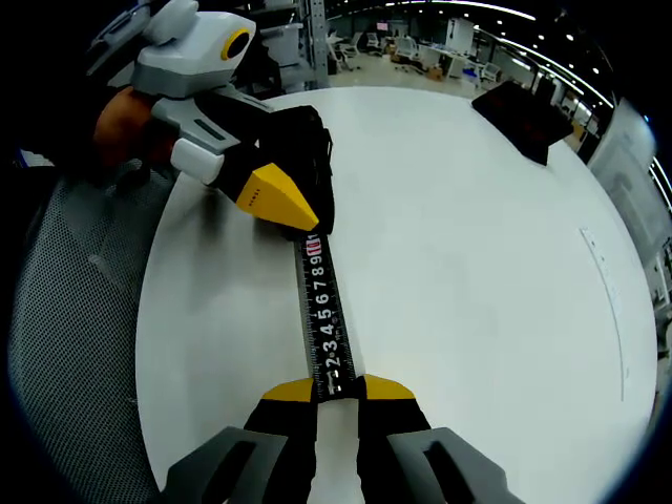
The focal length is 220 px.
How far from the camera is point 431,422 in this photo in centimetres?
10.8

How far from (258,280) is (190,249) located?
82 mm

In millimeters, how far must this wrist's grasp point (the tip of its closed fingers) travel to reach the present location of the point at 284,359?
39

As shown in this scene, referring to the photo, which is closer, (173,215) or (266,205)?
(266,205)

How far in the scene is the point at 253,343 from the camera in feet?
0.441

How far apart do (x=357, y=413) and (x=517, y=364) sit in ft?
0.425

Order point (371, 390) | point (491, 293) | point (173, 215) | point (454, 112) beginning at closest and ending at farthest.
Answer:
point (371, 390), point (491, 293), point (173, 215), point (454, 112)

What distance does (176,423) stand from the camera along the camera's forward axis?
0.102 metres

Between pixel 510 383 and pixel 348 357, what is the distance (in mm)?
133

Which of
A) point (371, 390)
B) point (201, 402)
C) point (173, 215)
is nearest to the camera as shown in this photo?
point (371, 390)

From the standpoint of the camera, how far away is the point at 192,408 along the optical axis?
110 mm

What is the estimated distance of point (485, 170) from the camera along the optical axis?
8.56 inches

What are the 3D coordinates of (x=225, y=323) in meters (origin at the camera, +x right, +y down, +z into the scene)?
(-0.080, 0.041, 0.140)

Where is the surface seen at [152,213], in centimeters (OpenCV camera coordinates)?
(-24.4, -7.0, 21.3)

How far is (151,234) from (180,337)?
0.535ft

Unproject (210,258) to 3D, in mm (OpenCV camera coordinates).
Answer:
(-107, -6, 165)

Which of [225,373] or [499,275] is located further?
[499,275]

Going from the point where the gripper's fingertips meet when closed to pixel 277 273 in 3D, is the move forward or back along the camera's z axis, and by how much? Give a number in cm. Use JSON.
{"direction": "forward", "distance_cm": 3.3}

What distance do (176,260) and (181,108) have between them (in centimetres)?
13.1

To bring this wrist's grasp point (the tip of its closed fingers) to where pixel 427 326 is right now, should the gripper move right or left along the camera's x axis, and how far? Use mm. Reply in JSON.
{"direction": "right", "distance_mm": 57}

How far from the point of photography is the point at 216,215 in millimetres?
187

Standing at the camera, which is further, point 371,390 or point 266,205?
point 266,205

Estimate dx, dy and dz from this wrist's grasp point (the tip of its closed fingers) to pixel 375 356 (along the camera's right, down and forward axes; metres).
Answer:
(0.020, -0.005, 0.006)

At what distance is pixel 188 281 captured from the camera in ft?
0.510

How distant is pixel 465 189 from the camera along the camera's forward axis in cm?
19.8

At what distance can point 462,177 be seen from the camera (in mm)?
207

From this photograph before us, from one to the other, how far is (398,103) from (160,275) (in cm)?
42.1
